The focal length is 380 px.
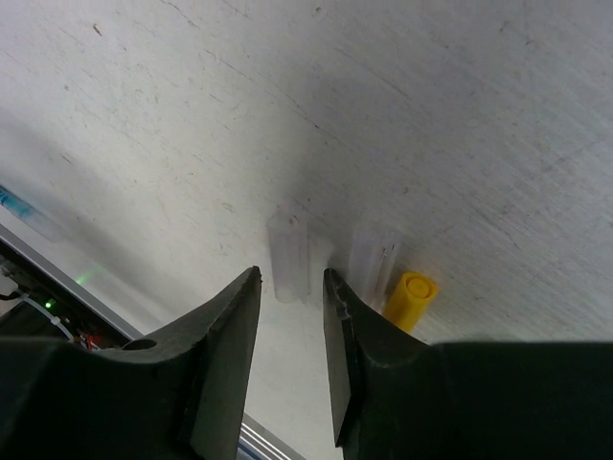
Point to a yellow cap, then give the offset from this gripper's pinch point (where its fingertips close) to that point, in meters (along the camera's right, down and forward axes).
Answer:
(409, 298), offset (0.040, 0.004, -0.026)

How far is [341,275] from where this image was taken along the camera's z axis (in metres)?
0.146

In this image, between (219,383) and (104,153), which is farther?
(104,153)

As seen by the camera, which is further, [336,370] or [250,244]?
[250,244]

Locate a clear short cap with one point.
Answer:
(288, 253)

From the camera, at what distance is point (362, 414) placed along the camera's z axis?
0.062 meters

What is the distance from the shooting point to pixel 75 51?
0.142m

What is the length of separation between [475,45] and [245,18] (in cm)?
5.9

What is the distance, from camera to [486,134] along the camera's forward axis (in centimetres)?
8.8

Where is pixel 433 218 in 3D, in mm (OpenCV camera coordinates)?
(37, -5, 110)

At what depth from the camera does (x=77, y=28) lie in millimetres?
134

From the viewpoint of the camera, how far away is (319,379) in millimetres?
213

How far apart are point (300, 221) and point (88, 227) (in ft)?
0.571

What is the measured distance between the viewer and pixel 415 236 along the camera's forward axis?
0.117 meters

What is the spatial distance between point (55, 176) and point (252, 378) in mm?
180

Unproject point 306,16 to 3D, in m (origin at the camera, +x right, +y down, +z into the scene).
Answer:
(0.000, -0.054, 0.092)

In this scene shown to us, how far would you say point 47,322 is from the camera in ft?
1.220

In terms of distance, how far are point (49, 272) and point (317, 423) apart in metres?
0.295

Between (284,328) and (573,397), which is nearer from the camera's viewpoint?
(573,397)
